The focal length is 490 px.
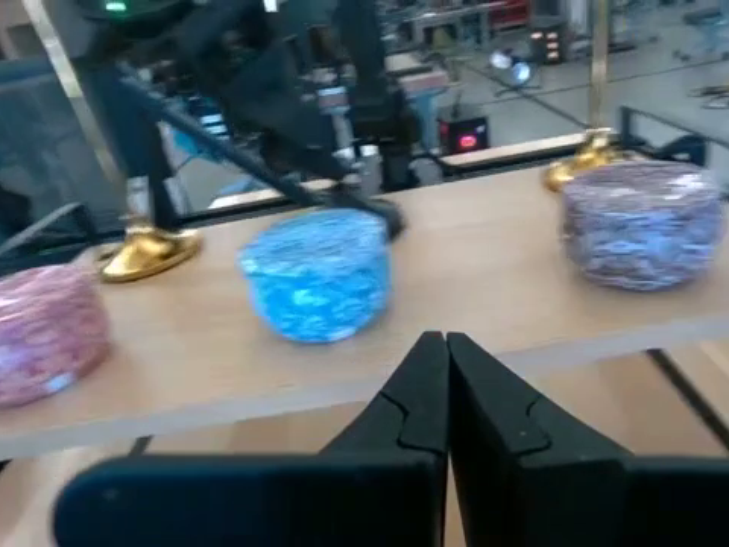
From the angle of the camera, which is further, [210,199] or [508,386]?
[210,199]

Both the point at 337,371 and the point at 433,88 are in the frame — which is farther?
the point at 433,88

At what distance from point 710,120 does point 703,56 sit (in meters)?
1.51

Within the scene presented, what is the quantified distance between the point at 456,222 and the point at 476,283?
0.07 m

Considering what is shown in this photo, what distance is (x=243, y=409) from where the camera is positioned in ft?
0.62

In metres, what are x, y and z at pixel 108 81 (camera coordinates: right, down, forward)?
(-0.335, -0.253, 0.669)

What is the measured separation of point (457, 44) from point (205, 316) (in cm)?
533.9

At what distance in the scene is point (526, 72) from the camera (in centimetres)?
501.2

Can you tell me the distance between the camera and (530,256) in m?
0.24

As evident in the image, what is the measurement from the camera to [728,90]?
3547mm

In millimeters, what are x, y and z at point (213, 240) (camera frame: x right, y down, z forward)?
(-102, -22, 344)

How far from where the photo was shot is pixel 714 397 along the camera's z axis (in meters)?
0.31

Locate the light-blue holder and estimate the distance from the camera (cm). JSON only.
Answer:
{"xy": [316, 274], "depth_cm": 18.5}

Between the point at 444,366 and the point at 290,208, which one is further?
the point at 290,208

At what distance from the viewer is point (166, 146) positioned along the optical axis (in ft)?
2.43

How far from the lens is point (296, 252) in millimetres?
196

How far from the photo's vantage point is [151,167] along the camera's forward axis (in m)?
0.73
